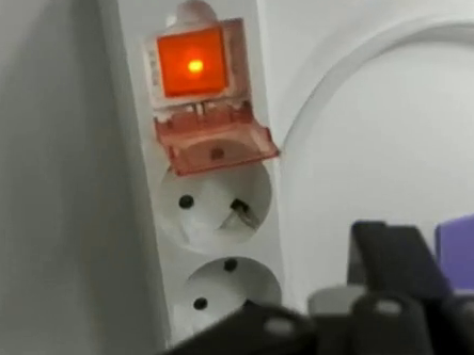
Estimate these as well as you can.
The orange-red switch @ 194,73 is how far from the camera (inches)? Return JSON.
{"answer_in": 9.9}
how wide the orange-red switch @ 194,73 is (inches)? Return JSON.
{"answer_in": 0.8}
